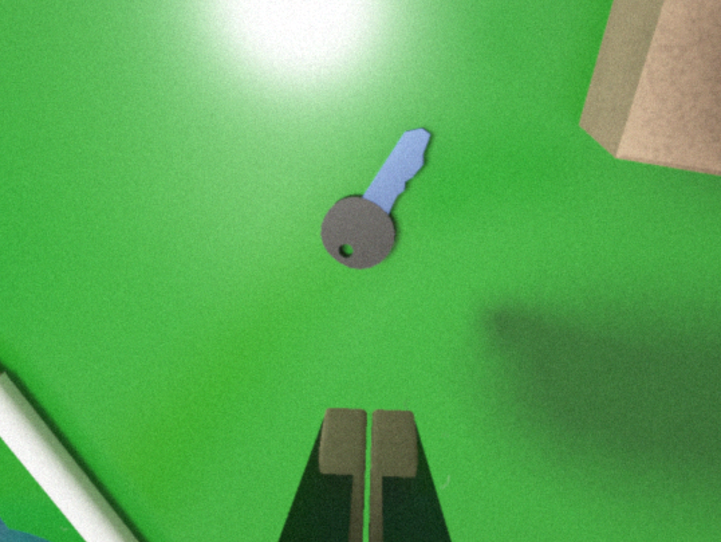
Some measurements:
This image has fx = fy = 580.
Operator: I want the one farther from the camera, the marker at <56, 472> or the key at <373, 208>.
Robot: the marker
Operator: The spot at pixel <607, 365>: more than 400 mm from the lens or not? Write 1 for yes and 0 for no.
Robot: 0
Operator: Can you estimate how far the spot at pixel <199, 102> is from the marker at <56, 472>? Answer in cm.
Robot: 13.7 cm
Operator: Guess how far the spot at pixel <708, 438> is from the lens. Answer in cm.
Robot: 15.8 cm
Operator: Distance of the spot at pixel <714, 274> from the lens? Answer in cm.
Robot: 14.2 cm
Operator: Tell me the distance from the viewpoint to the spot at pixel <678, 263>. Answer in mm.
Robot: 143 mm
